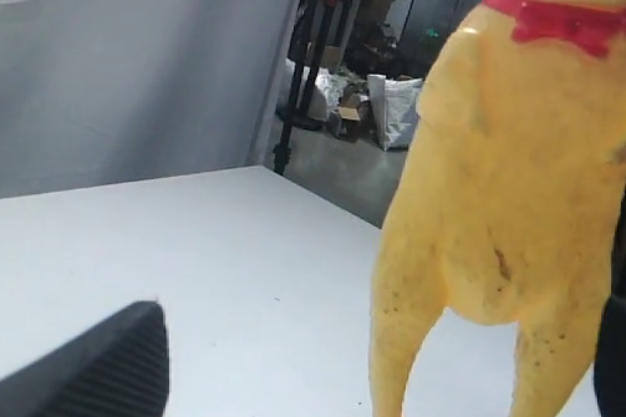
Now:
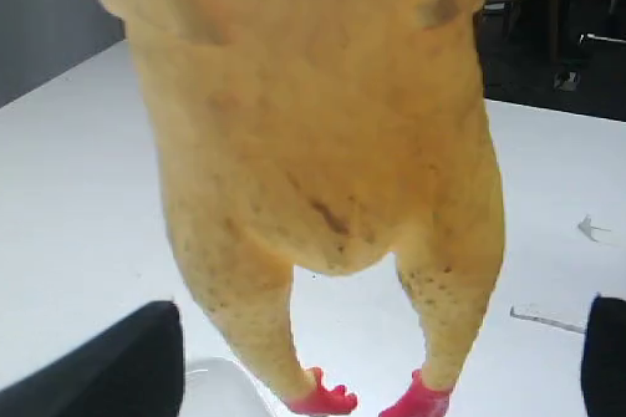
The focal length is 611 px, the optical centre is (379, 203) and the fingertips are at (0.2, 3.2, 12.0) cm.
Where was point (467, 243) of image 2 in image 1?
[582, 321]
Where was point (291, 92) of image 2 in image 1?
[513, 175]
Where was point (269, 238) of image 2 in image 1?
[454, 267]
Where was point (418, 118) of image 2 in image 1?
[581, 219]
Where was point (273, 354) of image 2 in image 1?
[399, 372]
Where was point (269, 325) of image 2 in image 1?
[411, 343]
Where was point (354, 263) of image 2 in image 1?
[500, 308]
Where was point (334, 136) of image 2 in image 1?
[527, 211]
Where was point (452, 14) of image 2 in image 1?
[625, 160]
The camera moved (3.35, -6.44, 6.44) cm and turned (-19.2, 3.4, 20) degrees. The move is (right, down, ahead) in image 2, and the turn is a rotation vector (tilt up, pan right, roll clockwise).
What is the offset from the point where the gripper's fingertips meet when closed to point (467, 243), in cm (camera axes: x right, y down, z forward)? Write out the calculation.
In image 1: (582, 321)
Lens distortion: small
Corrected for the turn = (582, 321) rotated by (19.2, -3.4, -20) degrees = (537, 48)
Disparity in y = 48 - 243 = -195 px
Pixels from centre = 48 - 203 = -155 px
Depth = (focal length * move down - pixels from centre * move ahead) / disparity = (611 * (-6.44) - (-155) * 6.44) / (-195) = (-3934.84 - (-998.2)) / (-195) = -2936.64 / (-195) = 15.1 cm
Right of the camera = (x - centre x) * depth / focal length = (467 - 379) * 15.1 / 611 = 2.2 cm
Down from the camera = (y - centre y) * depth / focal length = (243 - 203) * 15.1 / 611 = 1.0 cm
Offset = (right, down, depth) - fingertips = (2.2, 1.0, 15.1) - (0.2, 3.2, 12.0) = (2.0, -2.2, 3.1) cm
Between the fingers? no
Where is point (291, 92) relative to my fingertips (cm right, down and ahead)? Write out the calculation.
In image 1: (513, 175)
Lens distortion: small
Corrected for the turn = (513, 175) rotated by (19.2, -3.4, -20) degrees = (429, -79)
Disparity in y = -79 - 92 = -171 px
Pixels from centre = -79 - 203 = -282 px
Depth = (focal length * move down - pixels from centre * move ahead) / disparity = (611 * (-6.44) - (-282) * 6.44) / (-171) = (-3934.84 - (-1816.08)) / (-171) = -2118.76 / (-171) = 12.4 cm
Right of the camera = (x - centre x) * depth / focal length = (291 - 379) * 12.4 / 611 = -1.8 cm
Down from the camera = (y - centre y) * depth / focal length = (92 - 203) * 12.4 / 611 = -2.3 cm
Offset = (right, down, depth) - fingertips = (-1.8, -2.3, 12.4) - (0.2, 3.2, 12.0) = (-2.0, -5.5, 0.4) cm
Between the fingers? no
